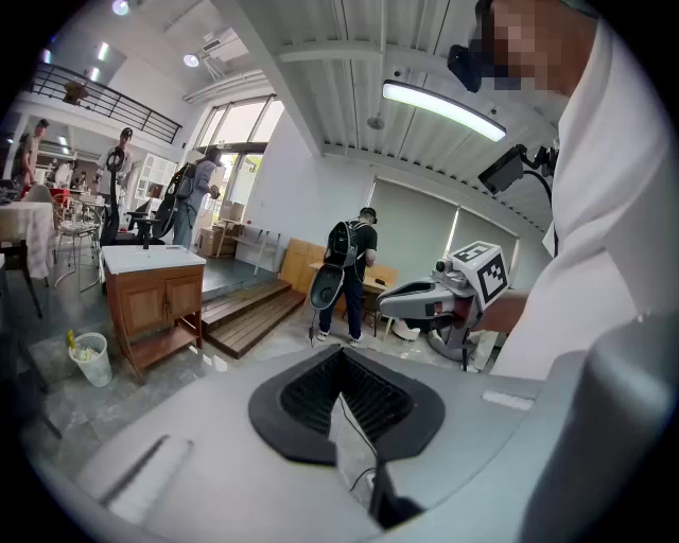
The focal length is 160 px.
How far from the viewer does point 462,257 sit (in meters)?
0.201

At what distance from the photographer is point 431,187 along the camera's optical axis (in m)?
2.569

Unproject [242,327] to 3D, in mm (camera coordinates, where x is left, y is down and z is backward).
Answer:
(966, 572, -1418)

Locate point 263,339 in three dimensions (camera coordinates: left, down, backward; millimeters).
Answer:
(779, 724, -1499)

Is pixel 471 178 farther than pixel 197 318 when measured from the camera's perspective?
Yes

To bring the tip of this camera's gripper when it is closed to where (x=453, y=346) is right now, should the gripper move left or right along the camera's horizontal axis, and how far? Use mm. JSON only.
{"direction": "right", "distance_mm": 175}

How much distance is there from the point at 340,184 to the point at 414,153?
55.14 inches

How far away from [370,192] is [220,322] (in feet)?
9.693

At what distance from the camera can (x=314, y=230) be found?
289.3 centimetres

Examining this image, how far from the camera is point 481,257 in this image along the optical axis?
0.548 feet

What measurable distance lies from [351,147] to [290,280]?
2766 millimetres

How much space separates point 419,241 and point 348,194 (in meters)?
1.580

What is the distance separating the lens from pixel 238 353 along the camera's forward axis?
1117 millimetres

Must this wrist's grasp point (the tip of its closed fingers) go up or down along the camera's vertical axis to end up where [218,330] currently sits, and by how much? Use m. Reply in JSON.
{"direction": "down", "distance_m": 0.503}

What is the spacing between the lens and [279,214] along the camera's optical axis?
2.943 m

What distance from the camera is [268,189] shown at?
114.79 inches

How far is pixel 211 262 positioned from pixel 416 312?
3.054m

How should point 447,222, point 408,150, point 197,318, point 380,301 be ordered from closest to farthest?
point 380,301 < point 197,318 < point 408,150 < point 447,222

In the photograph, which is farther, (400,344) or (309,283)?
(309,283)

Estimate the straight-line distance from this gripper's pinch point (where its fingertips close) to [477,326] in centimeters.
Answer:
23.0

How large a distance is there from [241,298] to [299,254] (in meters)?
1.400

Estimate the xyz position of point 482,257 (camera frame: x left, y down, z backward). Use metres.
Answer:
(-0.184, -0.017, -0.165)

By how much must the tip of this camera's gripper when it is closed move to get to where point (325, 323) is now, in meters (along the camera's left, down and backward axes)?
(0.168, 0.583, -1.727)

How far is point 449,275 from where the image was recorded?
20.3 cm

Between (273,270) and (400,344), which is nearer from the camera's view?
(400,344)

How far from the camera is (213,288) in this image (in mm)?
1531

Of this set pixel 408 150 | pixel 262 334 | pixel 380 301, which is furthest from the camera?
pixel 408 150
